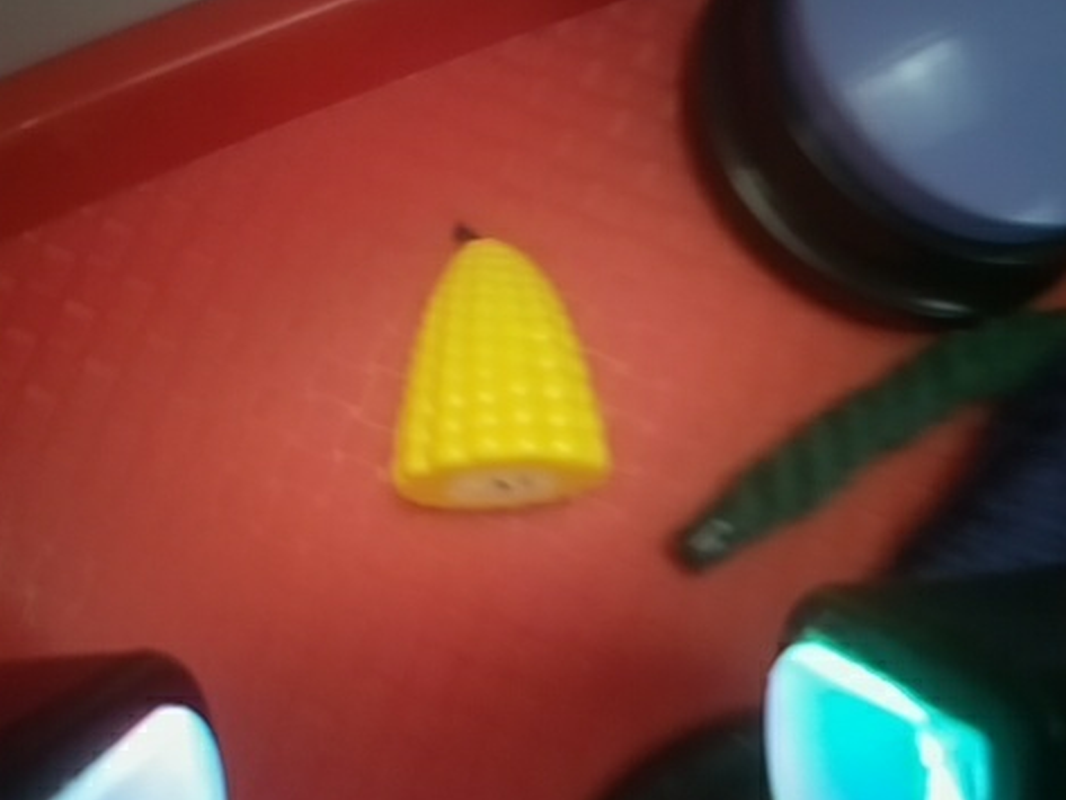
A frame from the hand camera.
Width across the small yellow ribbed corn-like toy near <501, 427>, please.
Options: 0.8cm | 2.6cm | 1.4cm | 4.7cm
2.6cm
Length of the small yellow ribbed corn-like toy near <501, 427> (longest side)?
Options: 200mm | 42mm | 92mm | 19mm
42mm
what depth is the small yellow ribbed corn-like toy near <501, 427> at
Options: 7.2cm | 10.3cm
10.3cm
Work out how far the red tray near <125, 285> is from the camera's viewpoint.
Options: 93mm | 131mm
131mm
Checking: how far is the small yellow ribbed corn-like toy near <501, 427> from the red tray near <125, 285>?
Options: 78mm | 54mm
78mm
